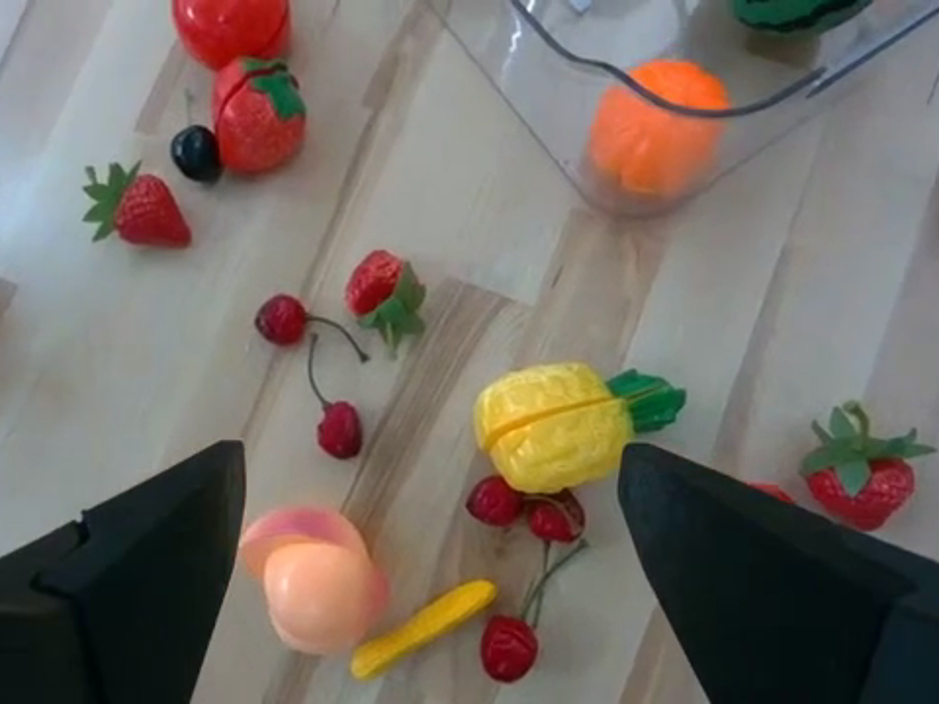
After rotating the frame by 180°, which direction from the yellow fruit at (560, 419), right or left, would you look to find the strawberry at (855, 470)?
left
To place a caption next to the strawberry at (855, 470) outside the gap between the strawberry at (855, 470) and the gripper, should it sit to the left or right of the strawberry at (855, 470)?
right
